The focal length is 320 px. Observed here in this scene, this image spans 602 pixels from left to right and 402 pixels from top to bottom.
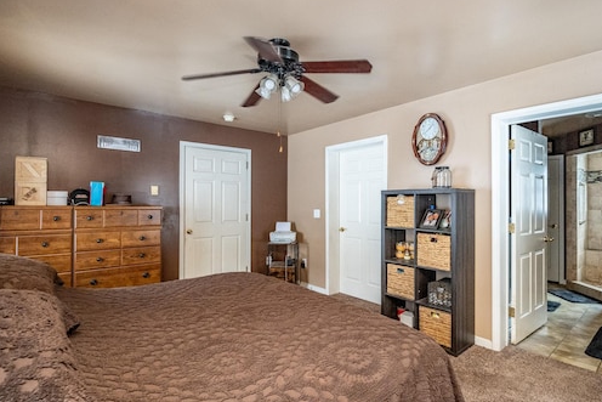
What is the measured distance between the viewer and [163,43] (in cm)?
222

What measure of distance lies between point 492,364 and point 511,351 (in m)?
0.37

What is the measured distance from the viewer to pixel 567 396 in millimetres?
2053

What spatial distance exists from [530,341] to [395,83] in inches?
107

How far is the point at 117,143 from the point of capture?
3700 mm

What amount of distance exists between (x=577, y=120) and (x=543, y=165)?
76.9 inches

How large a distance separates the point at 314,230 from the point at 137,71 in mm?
2932

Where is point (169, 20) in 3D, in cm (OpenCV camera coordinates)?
(-79, -109, 195)

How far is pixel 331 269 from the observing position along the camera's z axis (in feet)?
14.7

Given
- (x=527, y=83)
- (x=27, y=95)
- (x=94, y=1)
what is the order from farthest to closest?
(x=27, y=95) > (x=527, y=83) > (x=94, y=1)

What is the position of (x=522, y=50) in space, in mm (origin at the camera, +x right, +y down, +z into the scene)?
(1576, -1065, 2213)

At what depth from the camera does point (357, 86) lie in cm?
297

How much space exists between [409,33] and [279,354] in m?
2.03

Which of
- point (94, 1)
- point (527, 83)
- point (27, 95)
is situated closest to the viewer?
point (94, 1)

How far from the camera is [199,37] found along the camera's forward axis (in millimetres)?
2127

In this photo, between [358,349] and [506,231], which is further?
[506,231]

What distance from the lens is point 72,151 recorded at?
344 centimetres

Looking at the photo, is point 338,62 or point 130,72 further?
point 130,72

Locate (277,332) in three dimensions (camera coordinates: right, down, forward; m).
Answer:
(-0.10, 0.55, 1.31)

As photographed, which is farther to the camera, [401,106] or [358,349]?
[401,106]

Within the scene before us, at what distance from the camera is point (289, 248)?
4.82 metres

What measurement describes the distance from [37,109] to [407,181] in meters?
3.89

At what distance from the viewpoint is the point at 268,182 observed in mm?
4910
